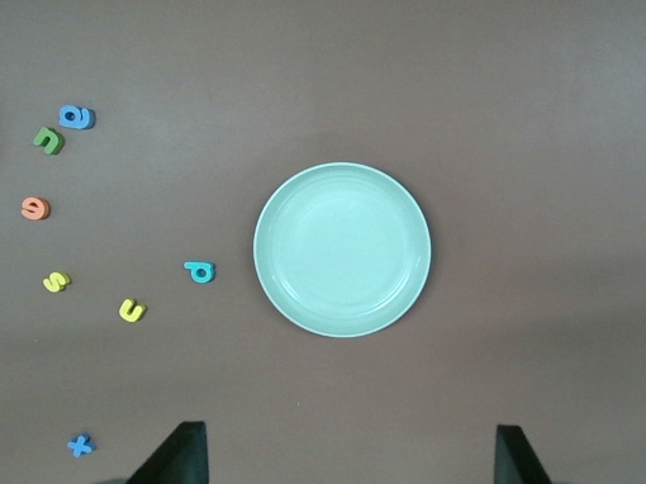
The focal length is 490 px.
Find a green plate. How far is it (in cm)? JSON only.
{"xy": [341, 243], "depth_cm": 57.2}
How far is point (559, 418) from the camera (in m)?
0.616
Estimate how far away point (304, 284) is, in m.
0.577
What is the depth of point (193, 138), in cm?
55.5
